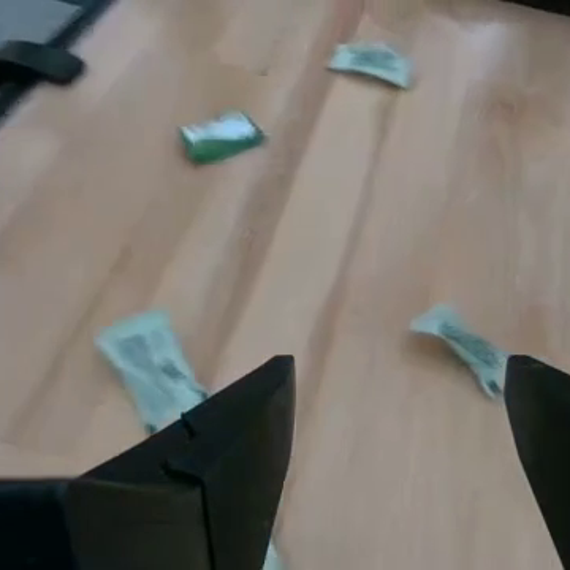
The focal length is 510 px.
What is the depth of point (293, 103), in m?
0.352
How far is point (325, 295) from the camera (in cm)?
27.4
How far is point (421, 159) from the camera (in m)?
0.336
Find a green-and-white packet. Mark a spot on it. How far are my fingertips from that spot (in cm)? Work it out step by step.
Where the fingertips would meet: pixel (398, 375), depth ~ 10.9 cm
Green-and-white packet: pixel (366, 57), depth ~ 38.3 cm
Ahead = object depth - fingertip depth = 38.3 - 10.9 = 27.4 cm
Right of the fingertips ~ 0.3 cm
Down from the fingertips ~ -19.1 cm
Distance = sqrt(ahead**2 + right**2 + down**2) = sqrt(27.4**2 + 0.3**2 + (-19.1)**2) = 33.4 cm
